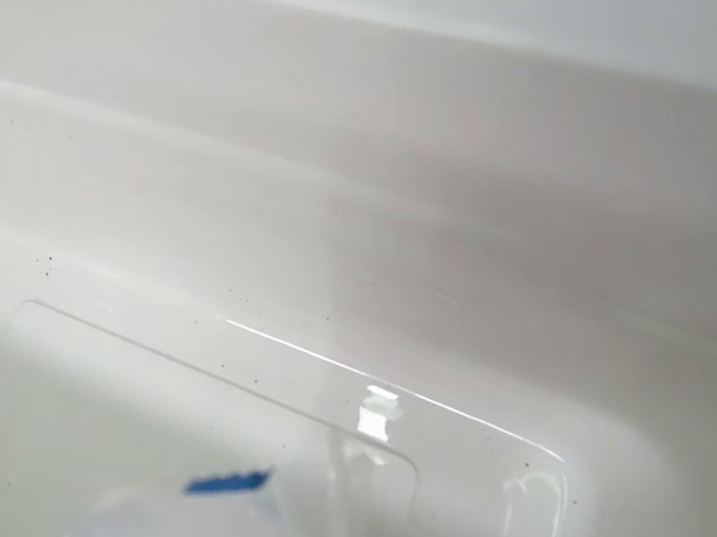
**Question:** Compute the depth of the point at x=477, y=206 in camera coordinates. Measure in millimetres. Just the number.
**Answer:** 132

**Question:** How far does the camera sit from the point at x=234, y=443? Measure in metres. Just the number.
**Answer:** 0.244

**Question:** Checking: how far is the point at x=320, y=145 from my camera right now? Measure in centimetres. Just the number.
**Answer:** 13.1

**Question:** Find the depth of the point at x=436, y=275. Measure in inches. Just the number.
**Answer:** 6.5

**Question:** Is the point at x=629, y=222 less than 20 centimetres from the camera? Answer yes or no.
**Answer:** Yes.

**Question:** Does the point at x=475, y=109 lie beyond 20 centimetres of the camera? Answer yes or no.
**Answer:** No.

